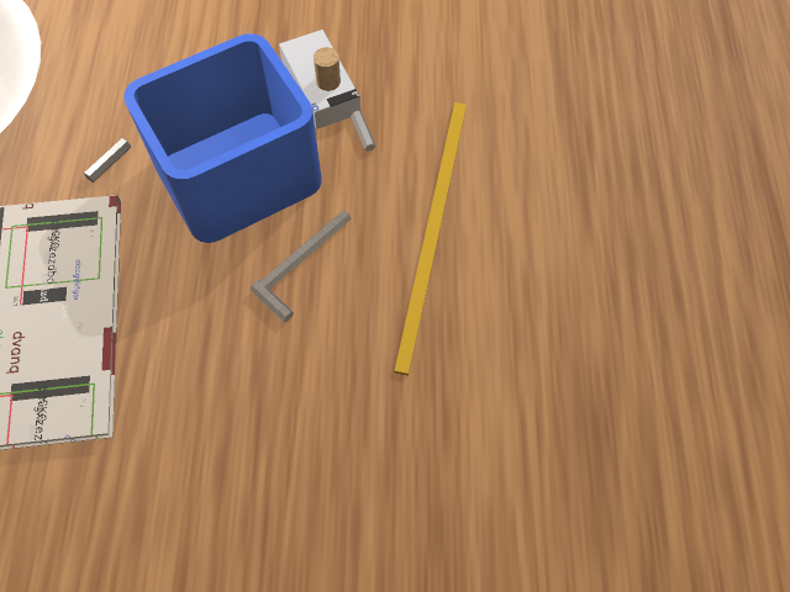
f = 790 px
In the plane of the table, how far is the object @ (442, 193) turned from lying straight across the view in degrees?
78
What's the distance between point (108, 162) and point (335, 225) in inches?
6.5
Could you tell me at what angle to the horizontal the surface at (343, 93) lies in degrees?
2
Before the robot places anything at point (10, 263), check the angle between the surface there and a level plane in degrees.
0
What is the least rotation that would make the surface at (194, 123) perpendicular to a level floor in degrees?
0
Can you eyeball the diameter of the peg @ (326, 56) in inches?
0.7
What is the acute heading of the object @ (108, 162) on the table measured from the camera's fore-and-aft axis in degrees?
35
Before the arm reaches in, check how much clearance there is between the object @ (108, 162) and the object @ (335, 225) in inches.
5.5
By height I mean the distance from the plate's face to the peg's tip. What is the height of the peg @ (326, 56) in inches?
1.0
